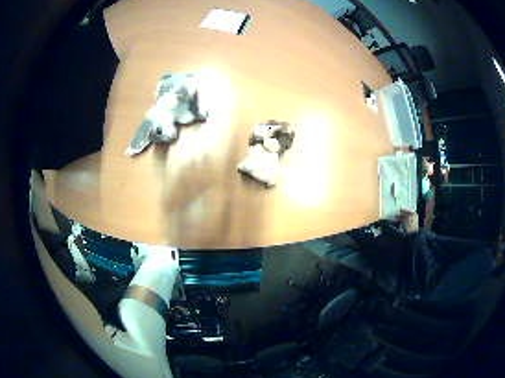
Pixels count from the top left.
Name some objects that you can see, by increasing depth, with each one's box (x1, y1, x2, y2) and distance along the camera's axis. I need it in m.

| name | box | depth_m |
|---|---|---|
| gray plush toy | [125, 72, 208, 157] | 0.179 |
| gray plush toy | [238, 120, 295, 186] | 0.257 |

